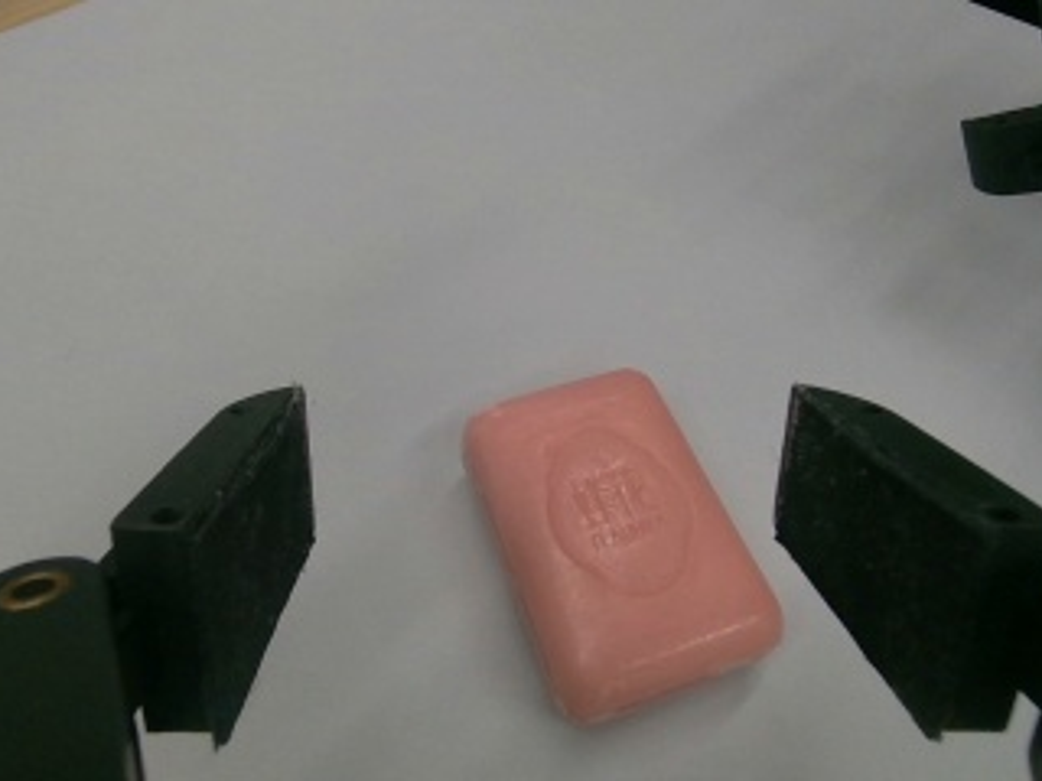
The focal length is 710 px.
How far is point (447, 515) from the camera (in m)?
0.192
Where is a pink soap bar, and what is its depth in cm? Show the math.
Pixel: (643, 590)
Endpoints: (565, 386), (680, 687)
Span in the image = sqrt((680 - 565)^2 + (687 - 386)^2) = 322 px
Physical span: about 7.4 cm
Distance = focal length * physical span / span in the image = 710 * 7.4 / 322 = 16.3 cm
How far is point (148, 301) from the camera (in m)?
0.233
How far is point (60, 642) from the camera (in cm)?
5.8
